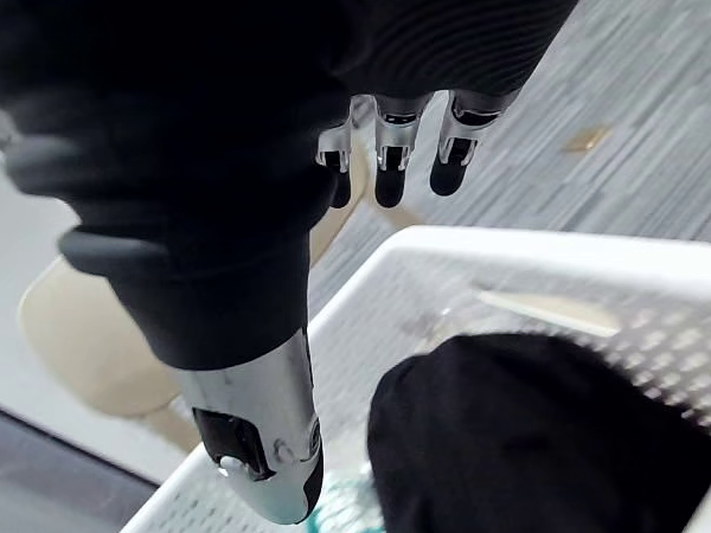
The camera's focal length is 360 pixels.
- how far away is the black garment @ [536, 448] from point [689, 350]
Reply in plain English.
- Around 89mm, point to point.
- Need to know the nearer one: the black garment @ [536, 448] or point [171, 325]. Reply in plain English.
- That would be point [171, 325].
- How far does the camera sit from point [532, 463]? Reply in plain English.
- 195mm or so.
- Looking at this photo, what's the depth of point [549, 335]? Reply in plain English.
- About 230mm from the camera.
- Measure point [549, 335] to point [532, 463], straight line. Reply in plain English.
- Roughly 78mm.
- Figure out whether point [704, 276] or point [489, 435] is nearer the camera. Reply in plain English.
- Point [704, 276] is closer.
